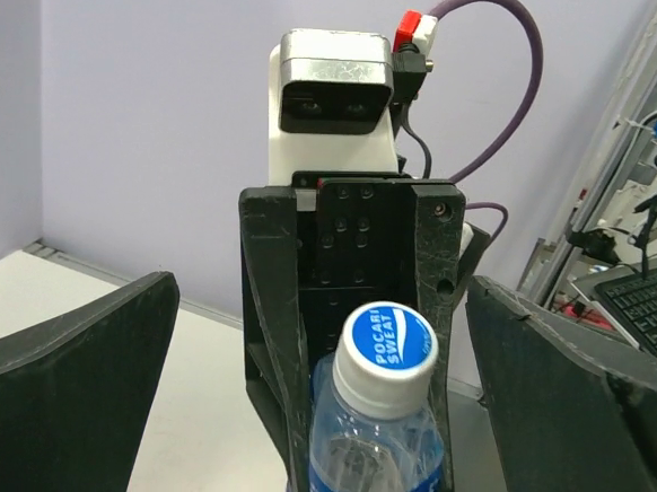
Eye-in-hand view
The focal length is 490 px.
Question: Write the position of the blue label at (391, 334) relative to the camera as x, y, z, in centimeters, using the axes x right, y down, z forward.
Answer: 1.6, 3.2, 14.8

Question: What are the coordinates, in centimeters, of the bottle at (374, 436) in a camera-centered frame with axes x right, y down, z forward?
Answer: 1.1, 6.4, 14.8

